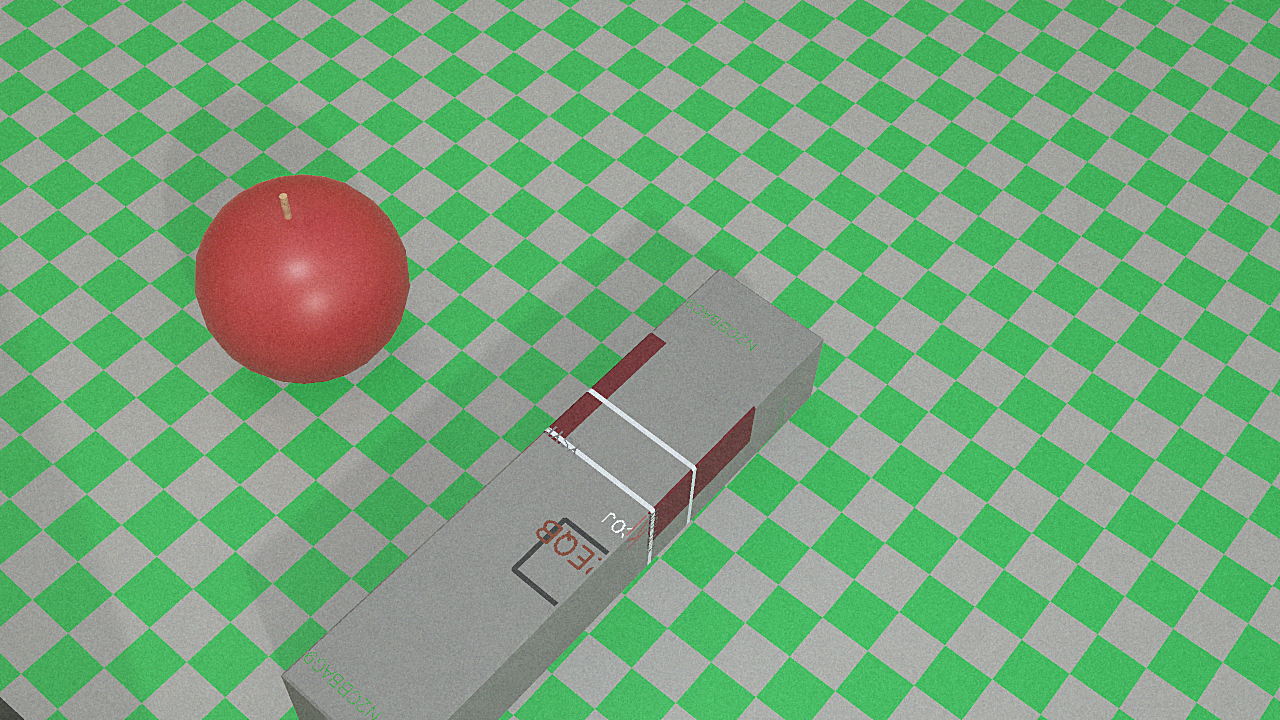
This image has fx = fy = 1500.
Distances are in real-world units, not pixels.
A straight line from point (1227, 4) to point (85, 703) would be 0.541 m long.
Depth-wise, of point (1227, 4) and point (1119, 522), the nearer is point (1119, 522).
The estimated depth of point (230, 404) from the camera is 0.524 m.
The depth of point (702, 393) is 0.489 m.
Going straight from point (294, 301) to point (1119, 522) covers 0.285 m.
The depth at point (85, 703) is 0.461 m.
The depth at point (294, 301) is 0.481 m.
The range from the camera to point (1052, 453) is 0.524 m.
